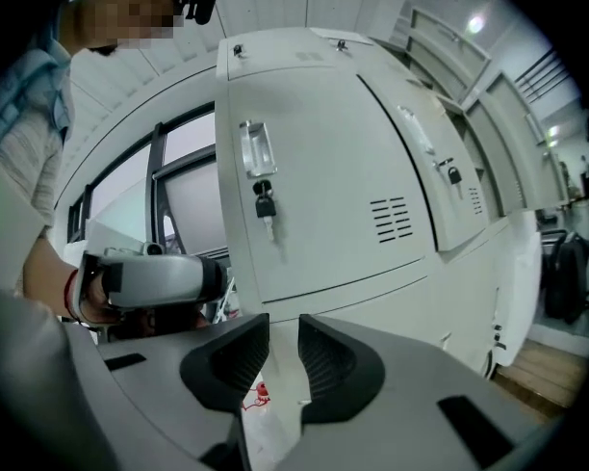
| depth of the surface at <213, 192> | 98 cm |
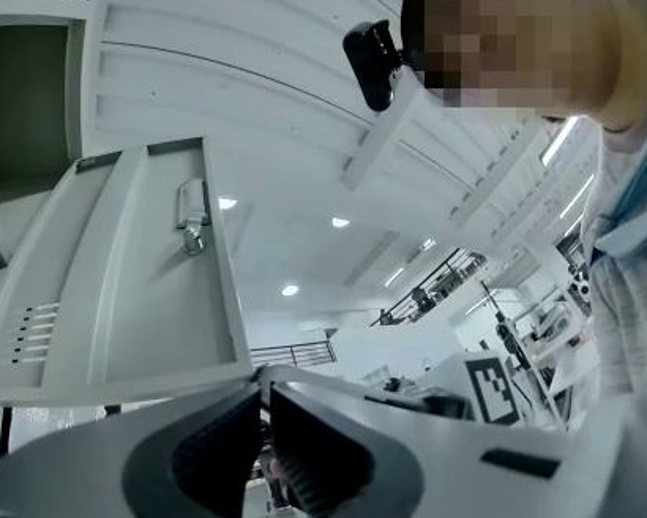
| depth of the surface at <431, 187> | 248 cm |
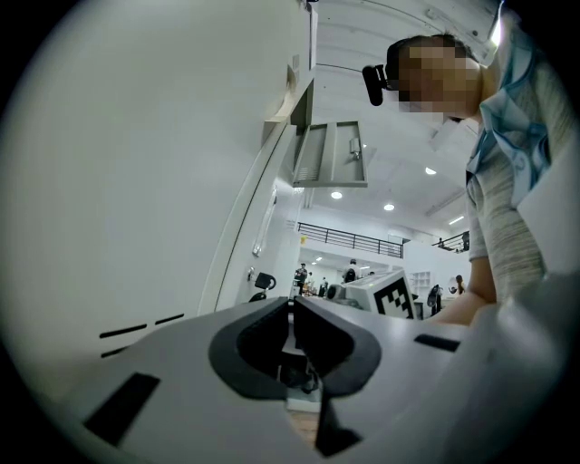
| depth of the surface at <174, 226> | 6 cm |
